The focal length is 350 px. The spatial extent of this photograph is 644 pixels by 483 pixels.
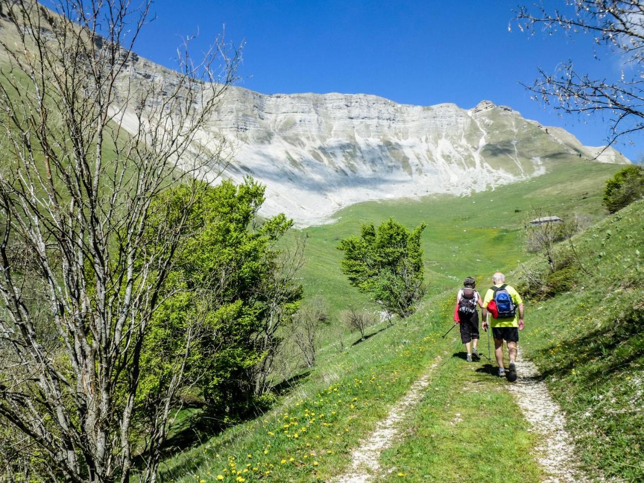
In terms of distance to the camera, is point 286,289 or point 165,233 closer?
point 165,233

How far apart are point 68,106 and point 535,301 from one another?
23.9 m

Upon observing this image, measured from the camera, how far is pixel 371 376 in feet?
39.4

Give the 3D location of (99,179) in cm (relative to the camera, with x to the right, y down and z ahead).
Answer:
(-293, -81, 461)

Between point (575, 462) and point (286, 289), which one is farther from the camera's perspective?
point (286, 289)

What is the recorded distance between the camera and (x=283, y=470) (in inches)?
271

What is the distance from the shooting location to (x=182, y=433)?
78.7 ft

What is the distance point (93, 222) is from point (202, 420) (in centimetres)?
2519

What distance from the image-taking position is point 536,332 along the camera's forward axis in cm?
1566

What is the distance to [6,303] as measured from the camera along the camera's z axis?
3896mm

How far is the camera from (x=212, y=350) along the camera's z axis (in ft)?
60.3

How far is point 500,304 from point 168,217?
32.3 ft

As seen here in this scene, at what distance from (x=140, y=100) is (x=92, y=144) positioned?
862 millimetres

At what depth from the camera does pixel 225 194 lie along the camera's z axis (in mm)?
23984

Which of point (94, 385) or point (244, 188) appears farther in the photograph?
point (244, 188)

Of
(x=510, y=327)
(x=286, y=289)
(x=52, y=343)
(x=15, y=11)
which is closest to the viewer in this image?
(x=15, y=11)

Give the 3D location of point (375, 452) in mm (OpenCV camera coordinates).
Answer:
(1139, 4477, 7426)

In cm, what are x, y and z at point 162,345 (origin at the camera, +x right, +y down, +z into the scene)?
(-827, 538, 1808)

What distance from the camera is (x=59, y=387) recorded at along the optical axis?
4137 mm

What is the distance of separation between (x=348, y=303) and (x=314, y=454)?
56976 millimetres

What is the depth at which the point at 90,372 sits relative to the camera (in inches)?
159

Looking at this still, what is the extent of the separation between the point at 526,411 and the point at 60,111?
10523mm

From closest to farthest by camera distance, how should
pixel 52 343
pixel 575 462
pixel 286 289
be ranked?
pixel 575 462, pixel 52 343, pixel 286 289
